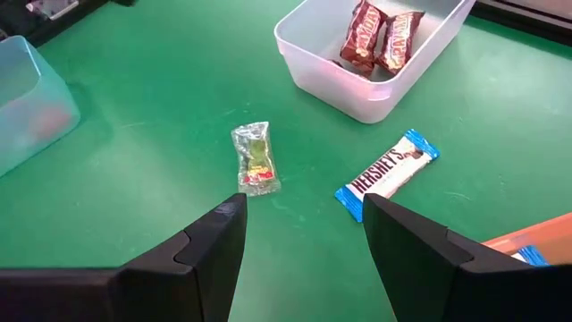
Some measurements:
The gripper is lined up with the dark brown candy at 394,57 once it moves 3.8 in right and 1.9 in up.
Along where the gripper points, the separation between its tips and the dark brown candy at 394,57 is 8.0 in.
